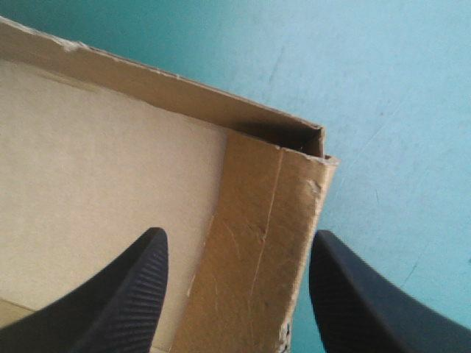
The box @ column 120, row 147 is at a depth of 263 mm.
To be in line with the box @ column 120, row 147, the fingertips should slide 84 mm to the left.
